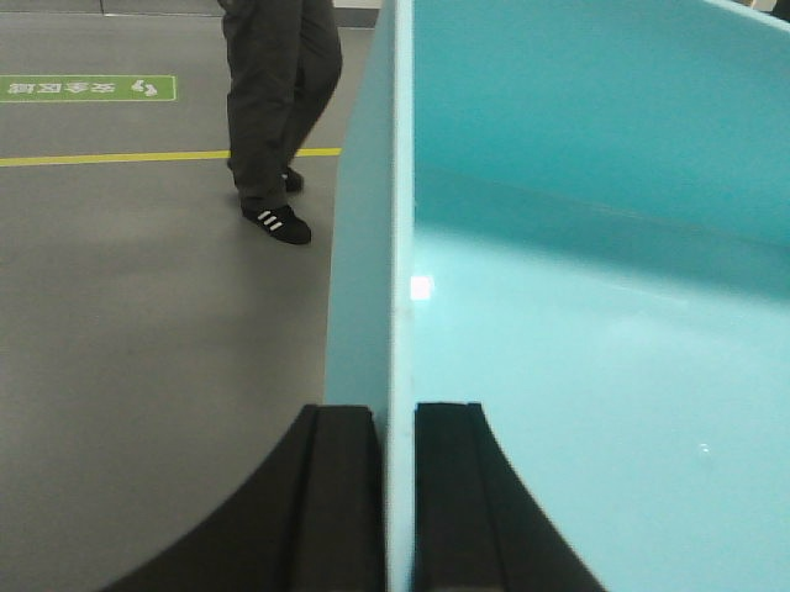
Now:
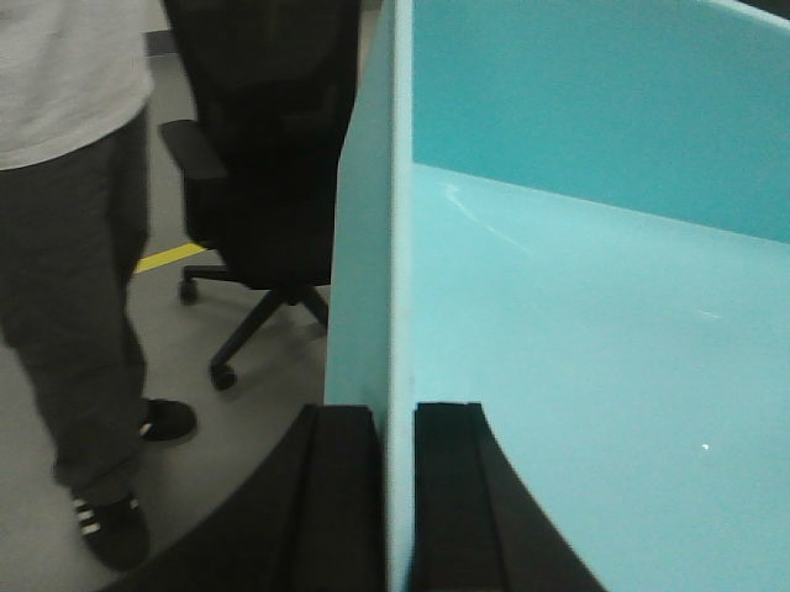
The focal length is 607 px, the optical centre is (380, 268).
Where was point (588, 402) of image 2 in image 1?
[584, 408]
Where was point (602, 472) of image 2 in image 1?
[600, 479]
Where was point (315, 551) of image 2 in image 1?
on the gripper
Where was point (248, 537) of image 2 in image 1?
on the gripper
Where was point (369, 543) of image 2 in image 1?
on the gripper
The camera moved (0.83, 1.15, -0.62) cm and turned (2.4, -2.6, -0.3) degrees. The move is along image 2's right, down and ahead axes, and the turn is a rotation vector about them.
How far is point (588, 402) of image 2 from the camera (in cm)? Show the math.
In image 1: (584, 408)
Lens distortion: small
With the camera's turn undone = (584, 408) rotated by (-2.4, 2.6, 0.3) degrees = (617, 439)
Parallax in y = 439 - 402 = 37 px
Pixels from centre = 439 - 268 = 171 px
Depth = (focal length * move down - pixels from centre * move ahead) / parallax = (607 * 1.15 - 171 * (-0.62)) / 37 = (698.05 - (-106.02)) / 37 = 804.07 / 37 = 21.7 cm
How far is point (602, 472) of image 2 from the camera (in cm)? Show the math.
In image 1: (600, 479)
Lens distortion: small
With the camera's turn undone = (600, 479) rotated by (-2.4, 2.6, 0.3) degrees = (634, 513)
Parallax in y = 513 - 472 = 41 px
Pixels from centre = 513 - 268 = 245 px
Depth = (focal length * move down - pixels from centre * move ahead) / parallax = (607 * 1.15 - 245 * (-0.62)) / 41 = (698.05 - (-151.9)) / 41 = 849.95 / 41 = 20.7 cm
